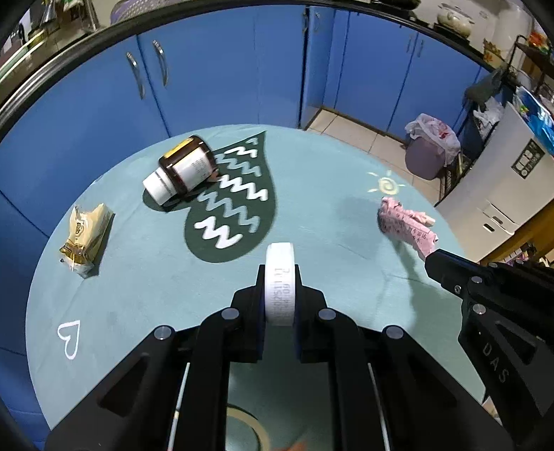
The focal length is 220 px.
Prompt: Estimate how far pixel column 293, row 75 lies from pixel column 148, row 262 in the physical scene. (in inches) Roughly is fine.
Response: The segment joining pixel column 148, row 262 and pixel column 293, row 75 has a length of 38 in.

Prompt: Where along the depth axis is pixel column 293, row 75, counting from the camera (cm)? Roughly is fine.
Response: Relative to the camera, pixel column 293, row 75 sits at a depth of 80 cm.

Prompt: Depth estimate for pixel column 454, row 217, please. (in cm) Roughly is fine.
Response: The camera sees pixel column 454, row 217 at a depth of 69 cm.

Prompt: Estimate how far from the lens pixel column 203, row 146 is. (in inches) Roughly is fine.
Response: Along the camera's viewing axis, pixel column 203, row 146 is 7 in out.

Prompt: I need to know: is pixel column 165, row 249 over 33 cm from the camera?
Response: Nope.

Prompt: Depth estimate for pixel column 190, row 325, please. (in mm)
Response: Measured from the camera, pixel column 190, row 325 is 143 mm away.

